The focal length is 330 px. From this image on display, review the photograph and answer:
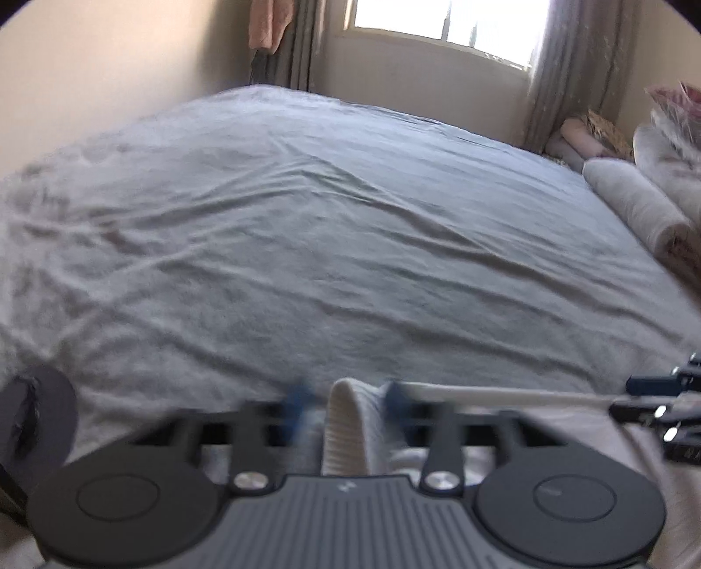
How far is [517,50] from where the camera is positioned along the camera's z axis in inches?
61.49

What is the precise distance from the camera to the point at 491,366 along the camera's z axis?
0.641 feet

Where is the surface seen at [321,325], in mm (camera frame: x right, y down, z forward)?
(-15, 11, 201)

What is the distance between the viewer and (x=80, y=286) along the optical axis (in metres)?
0.189

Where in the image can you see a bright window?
[438,22]

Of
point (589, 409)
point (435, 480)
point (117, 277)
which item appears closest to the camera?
point (435, 480)

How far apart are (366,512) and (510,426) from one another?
0.159 ft

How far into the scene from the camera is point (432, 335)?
0.209 m

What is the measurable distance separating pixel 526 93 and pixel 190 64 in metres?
2.158

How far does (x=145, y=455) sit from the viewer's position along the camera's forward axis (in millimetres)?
61

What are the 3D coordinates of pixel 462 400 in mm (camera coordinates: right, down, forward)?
(61, 48, 158)

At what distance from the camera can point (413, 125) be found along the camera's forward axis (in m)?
0.916

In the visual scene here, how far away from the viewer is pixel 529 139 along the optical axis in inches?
68.13

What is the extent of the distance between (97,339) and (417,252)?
0.858 feet

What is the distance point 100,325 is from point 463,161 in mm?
696

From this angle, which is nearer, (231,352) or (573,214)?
(231,352)

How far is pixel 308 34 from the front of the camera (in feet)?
5.347

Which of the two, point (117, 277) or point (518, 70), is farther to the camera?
point (518, 70)
